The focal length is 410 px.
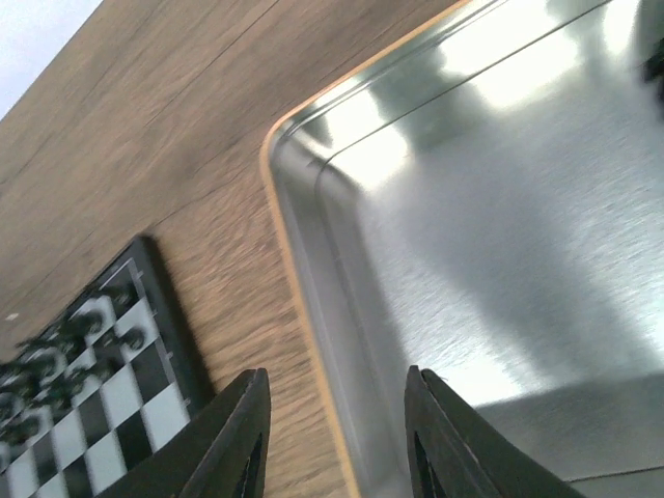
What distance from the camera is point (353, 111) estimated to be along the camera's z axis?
0.197 m

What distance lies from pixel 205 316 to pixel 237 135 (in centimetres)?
12.5

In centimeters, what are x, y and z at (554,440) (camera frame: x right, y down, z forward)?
(9.3, 7.9, 16.6)

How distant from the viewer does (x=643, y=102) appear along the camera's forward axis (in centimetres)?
16.9

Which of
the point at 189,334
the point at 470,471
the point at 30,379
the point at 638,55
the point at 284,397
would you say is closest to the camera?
the point at 470,471

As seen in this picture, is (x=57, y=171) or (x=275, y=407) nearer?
(x=275, y=407)

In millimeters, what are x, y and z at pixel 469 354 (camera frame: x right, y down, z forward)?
(64, 49, 186)

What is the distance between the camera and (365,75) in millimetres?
177

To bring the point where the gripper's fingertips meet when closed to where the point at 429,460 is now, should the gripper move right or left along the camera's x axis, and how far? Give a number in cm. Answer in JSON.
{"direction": "right", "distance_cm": 1.8}

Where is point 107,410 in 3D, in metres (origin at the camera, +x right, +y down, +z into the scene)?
(-0.151, 0.110, 0.273)

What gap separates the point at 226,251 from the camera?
0.874 feet

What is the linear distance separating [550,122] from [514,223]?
4.9 centimetres

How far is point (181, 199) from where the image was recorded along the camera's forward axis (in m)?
0.295

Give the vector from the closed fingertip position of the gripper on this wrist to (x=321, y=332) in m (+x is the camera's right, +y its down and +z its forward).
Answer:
(-0.005, 0.001, 0.075)

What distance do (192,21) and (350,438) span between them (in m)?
0.328

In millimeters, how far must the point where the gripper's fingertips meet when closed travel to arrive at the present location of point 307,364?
135

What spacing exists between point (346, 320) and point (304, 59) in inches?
6.67

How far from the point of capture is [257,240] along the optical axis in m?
0.256

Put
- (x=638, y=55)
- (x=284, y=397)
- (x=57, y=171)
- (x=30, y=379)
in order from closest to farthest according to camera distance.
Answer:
(x=638, y=55), (x=284, y=397), (x=30, y=379), (x=57, y=171)

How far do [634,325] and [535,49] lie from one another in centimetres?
13.3

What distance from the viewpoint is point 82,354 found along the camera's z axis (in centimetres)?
29.5

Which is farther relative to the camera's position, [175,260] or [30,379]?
[30,379]

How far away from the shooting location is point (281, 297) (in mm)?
241

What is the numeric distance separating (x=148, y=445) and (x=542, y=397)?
8.91 inches

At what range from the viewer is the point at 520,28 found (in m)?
0.181

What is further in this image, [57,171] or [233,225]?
[57,171]

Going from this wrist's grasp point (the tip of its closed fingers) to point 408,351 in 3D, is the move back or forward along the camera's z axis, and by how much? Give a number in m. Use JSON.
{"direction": "forward", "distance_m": 0.105}
